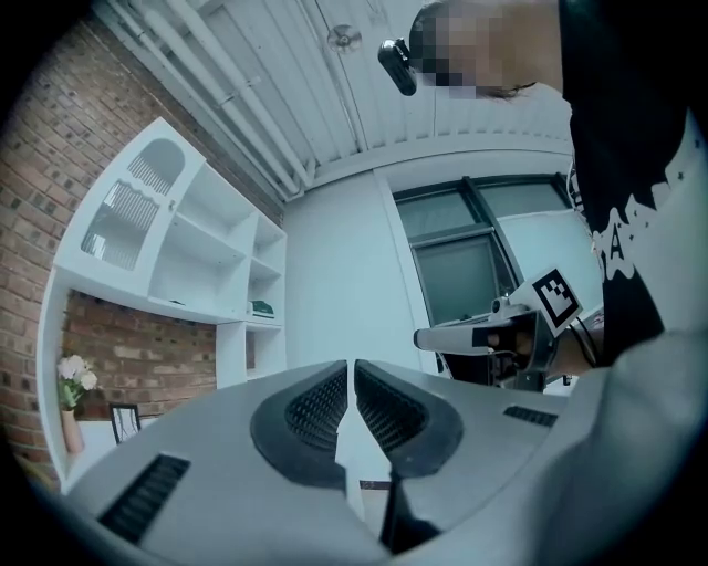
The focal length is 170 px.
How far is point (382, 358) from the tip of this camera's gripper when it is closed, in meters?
1.006

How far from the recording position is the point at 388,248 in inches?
48.18

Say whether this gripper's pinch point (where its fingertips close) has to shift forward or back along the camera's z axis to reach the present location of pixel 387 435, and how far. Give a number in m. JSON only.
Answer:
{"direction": "back", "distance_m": 0.035}

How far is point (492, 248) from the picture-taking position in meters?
1.288

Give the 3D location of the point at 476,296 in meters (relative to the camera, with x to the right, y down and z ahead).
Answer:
(1.090, 0.146, 1.303)

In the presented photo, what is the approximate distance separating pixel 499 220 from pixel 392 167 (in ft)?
4.004

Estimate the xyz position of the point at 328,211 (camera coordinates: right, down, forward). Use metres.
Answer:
(-0.254, -0.664, 1.528)

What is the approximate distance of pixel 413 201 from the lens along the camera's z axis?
1727 millimetres

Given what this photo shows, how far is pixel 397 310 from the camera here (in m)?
1.066

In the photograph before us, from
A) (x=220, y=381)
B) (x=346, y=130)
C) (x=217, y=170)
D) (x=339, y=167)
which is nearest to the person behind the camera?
(x=220, y=381)

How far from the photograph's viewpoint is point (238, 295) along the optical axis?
26.93 inches

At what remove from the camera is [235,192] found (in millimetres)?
709

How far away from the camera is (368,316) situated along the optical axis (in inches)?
43.62

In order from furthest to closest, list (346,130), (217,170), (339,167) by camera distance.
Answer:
(339,167) → (346,130) → (217,170)

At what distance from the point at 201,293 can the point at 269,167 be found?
122.0 cm

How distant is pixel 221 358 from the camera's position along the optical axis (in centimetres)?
62.8

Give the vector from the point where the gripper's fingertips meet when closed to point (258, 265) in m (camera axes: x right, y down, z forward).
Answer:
(-0.544, -0.136, 0.746)

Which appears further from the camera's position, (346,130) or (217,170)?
(346,130)

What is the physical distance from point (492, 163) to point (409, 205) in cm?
108.3

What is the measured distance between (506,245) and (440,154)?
107.7 centimetres

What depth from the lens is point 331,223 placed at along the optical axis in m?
1.460

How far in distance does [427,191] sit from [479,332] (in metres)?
1.969

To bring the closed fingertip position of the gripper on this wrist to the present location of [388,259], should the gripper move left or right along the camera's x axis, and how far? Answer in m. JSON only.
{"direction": "right", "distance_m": 0.242}

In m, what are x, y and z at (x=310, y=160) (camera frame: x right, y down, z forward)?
(-0.462, -1.257, 1.500)

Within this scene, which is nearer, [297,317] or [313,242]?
[297,317]

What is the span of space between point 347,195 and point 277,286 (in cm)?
110.8

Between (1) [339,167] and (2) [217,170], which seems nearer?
(2) [217,170]
